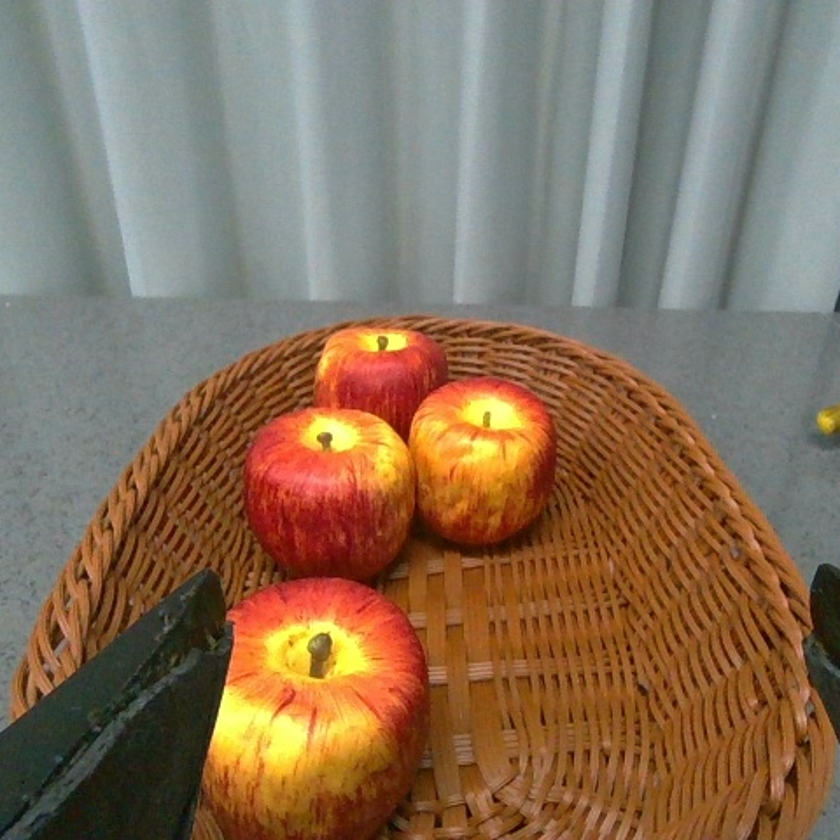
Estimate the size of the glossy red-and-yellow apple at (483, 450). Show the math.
Real size ≈ 7.5 cm
Edges: (474, 378), (495, 541)
Size in pixels = √((495 − 474)² + (541 − 378)²) = 164 px
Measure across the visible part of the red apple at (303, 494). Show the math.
Real size ≈ 6.7 cm
Edges: (244, 494), (413, 494)
Size in pixels = 413 − 244 = 169 px
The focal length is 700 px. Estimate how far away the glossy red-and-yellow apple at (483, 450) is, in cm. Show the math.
Depth = focal length × real size / size in pixels = 700 × 7.5 / 164 = 32.0 cm
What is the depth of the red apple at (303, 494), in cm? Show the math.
Depth = focal length × real size / size in pixels = 700 × 6.7 / 169 = 27.8 cm
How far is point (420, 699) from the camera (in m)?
0.19
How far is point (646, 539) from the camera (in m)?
0.30
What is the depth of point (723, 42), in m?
0.53
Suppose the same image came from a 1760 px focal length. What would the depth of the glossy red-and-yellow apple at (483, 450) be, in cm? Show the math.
Depth = focal length × real size / size in pixels = 1760 × 7.5 / 164 = 80.5 cm
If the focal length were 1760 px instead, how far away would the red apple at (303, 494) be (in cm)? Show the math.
Depth = focal length × real size / size in pixels = 1760 × 6.7 / 169 = 69.8 cm
